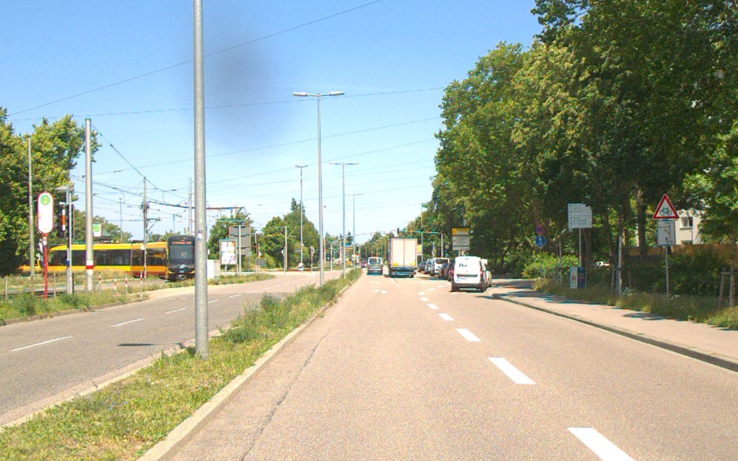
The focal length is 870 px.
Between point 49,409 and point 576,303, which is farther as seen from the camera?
point 576,303

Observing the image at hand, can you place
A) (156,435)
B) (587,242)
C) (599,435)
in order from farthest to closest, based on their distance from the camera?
(587,242), (599,435), (156,435)

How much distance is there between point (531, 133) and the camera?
59.5 metres

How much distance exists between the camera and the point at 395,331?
19.6 metres

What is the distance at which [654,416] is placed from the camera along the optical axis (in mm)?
8819

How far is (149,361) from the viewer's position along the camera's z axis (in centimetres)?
1369

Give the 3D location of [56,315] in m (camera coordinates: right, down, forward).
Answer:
(-9.93, 2.58, 27.71)

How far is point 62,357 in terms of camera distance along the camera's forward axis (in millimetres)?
14957

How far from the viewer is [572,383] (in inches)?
439

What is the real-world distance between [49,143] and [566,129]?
4860 centimetres

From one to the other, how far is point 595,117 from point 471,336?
25.4 meters

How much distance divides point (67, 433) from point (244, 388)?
10.1ft

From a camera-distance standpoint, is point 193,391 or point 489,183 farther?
point 489,183

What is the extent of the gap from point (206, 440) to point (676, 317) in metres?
17.9

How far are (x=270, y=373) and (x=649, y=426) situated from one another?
543 centimetres

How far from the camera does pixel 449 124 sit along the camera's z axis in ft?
236

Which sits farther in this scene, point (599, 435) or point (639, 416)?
point (639, 416)

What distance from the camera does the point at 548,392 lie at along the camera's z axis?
1047cm

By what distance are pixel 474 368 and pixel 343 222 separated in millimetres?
54965

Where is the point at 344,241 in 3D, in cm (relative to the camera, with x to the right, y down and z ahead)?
(-191, 81, 6752)

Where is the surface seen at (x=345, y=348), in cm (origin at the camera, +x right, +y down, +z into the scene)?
(-41, 201, 1540)

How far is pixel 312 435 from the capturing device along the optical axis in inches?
302

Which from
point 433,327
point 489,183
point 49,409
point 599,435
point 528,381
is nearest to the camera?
point 599,435
